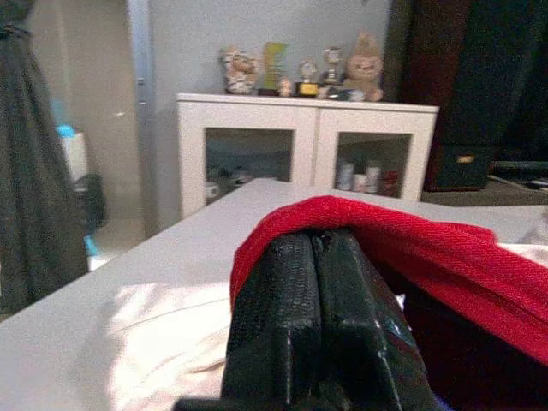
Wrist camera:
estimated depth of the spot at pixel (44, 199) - 1.050 m
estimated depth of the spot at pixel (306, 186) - 0.775 m
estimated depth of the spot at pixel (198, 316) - 0.270 m
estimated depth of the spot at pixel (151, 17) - 1.153 m
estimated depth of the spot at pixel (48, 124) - 1.022 m
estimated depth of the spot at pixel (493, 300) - 0.089 m
